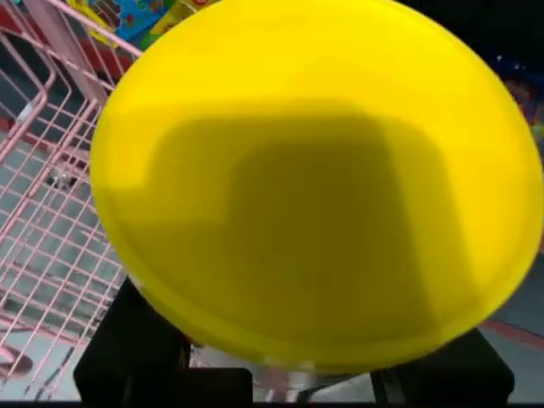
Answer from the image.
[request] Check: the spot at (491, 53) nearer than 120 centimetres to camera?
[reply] Yes.
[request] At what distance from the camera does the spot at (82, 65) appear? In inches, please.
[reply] Roughly 15.7 inches.
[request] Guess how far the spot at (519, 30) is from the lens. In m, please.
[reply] Roughly 0.645 metres.
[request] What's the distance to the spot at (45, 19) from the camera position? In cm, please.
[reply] Roughly 34.7 centimetres.
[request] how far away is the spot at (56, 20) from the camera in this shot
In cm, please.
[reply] Roughly 35.1 centimetres.
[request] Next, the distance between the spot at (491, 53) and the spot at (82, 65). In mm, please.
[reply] Roughly 676 millimetres.
